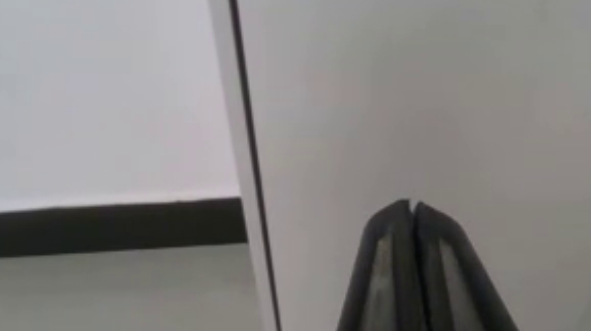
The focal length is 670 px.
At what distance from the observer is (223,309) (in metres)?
0.673

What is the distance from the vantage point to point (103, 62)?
605 mm

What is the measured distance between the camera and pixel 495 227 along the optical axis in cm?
39.3

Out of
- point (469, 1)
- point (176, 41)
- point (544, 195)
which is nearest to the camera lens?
point (469, 1)

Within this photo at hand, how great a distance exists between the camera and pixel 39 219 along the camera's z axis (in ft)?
2.319

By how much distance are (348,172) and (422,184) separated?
43mm

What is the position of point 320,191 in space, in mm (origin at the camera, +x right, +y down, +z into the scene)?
(14, 15, 367)

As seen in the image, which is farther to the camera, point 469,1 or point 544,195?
point 544,195

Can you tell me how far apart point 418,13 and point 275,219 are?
14.2cm

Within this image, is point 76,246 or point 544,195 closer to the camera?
point 544,195

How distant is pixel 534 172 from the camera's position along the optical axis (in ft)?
1.200

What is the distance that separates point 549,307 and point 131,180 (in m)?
0.425

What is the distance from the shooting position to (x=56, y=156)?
0.667 meters

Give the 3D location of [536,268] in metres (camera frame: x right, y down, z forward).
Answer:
(0.159, 0.068, 0.421)

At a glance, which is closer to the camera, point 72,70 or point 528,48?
point 528,48

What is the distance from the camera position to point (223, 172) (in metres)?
0.682

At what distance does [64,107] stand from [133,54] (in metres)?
0.089

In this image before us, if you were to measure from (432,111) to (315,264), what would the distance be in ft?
0.414

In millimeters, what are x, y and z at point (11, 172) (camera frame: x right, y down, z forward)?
(-277, 9, 677)

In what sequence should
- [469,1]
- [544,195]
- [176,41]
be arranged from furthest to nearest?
1. [176,41]
2. [544,195]
3. [469,1]

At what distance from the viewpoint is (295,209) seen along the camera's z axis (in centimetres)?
37.4

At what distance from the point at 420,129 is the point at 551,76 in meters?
0.069

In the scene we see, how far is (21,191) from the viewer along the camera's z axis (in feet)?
2.259
